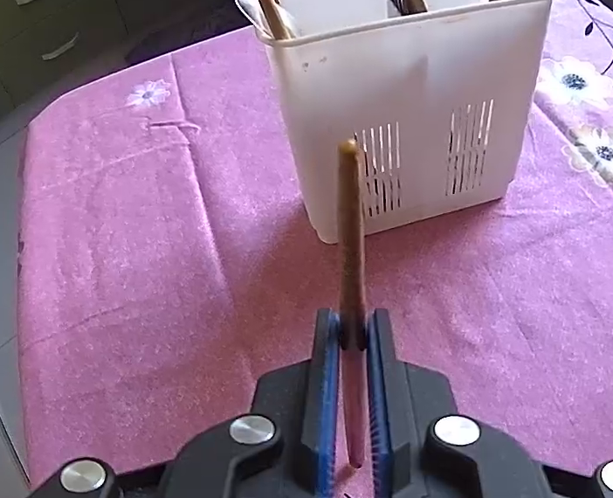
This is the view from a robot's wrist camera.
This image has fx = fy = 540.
The depth of the point at (163, 413) is 293 mm.
The depth of the point at (81, 330) is 332 mm.
The depth of the point at (288, 117) is 249 mm.
The depth of the point at (601, 164) is 344 mm.
The depth of the point at (286, 2) is 252 mm.
